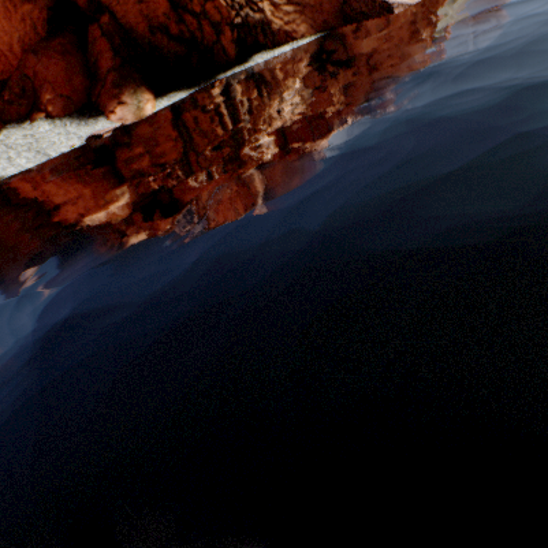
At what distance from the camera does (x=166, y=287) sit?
13.4 metres

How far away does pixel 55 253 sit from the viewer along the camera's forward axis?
757 inches

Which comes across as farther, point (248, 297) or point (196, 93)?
point (196, 93)

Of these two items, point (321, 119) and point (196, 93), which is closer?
point (321, 119)

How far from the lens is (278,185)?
16.6m

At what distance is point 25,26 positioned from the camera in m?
43.0

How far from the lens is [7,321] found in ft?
51.0

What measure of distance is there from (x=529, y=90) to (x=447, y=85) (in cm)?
417

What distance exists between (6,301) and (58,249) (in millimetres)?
3237

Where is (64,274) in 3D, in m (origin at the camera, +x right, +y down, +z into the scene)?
(-7.39, 0.07, 17.08)

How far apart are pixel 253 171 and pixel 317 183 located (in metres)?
4.14

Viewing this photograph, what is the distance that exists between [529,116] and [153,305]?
13122 mm

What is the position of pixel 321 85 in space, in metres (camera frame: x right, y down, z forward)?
(2.96, -10.93, 26.25)

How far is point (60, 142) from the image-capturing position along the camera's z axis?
125 feet

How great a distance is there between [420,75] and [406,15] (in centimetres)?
1751

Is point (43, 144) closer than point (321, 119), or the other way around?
point (321, 119)

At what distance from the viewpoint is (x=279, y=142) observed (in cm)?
2054

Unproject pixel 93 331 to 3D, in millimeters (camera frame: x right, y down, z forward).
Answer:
(-4904, 1644, 12902)

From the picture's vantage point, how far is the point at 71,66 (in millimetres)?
42080

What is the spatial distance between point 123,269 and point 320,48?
2808 centimetres

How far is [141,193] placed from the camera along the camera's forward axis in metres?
21.7

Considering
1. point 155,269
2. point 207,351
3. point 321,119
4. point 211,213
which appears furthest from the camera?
point 321,119

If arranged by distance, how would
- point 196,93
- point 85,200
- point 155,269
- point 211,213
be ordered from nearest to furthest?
1. point 155,269
2. point 211,213
3. point 85,200
4. point 196,93
